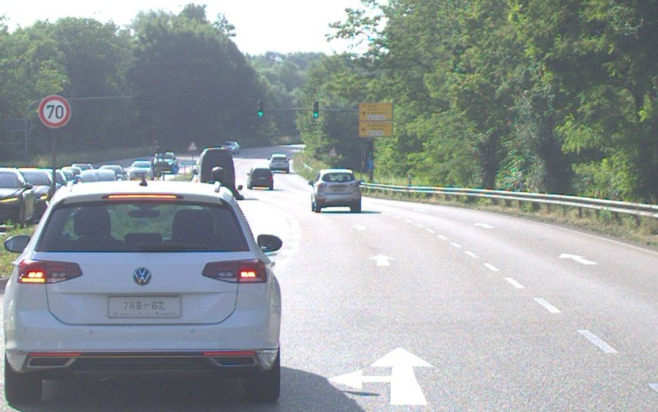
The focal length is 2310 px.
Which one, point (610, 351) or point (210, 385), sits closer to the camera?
point (210, 385)

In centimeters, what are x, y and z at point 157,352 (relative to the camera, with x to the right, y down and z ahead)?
(-100, 85, 1346)

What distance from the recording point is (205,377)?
1369cm

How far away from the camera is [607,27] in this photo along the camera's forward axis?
67.1 m

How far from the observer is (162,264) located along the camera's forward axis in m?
13.6

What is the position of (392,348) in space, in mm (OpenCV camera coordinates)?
(538, 1206, 19569)

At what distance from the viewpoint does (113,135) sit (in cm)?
4315

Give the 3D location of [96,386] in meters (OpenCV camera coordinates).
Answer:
(-1.39, 1.07, 13.81)

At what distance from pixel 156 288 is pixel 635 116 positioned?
2574 inches

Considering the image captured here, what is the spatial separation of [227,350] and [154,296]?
529 millimetres

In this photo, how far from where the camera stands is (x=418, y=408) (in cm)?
1493

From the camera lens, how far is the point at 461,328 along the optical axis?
73.2 feet

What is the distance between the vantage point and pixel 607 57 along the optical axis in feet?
224

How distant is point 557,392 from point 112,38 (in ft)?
91.1

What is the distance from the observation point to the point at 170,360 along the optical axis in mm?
13527

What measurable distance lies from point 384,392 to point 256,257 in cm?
257

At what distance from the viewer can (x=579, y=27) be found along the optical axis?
6073 centimetres

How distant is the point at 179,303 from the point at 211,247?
379 mm

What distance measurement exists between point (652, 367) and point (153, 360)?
18.3 feet
